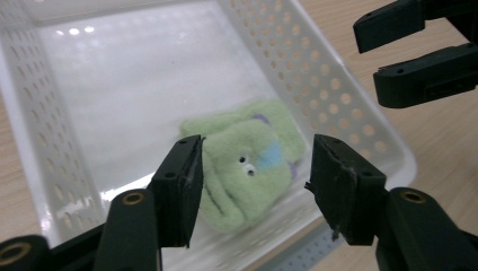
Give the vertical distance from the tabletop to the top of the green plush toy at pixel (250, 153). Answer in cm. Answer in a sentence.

The top of the green plush toy at pixel (250, 153) is 5.9 centimetres above the tabletop.

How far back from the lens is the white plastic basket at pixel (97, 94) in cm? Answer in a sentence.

The distance from the camera to the white plastic basket at pixel (97, 94) is 21.5 centimetres.

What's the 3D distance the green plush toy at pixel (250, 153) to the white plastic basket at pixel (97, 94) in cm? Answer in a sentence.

The green plush toy at pixel (250, 153) and the white plastic basket at pixel (97, 94) sit about 14.8 centimetres from each other.

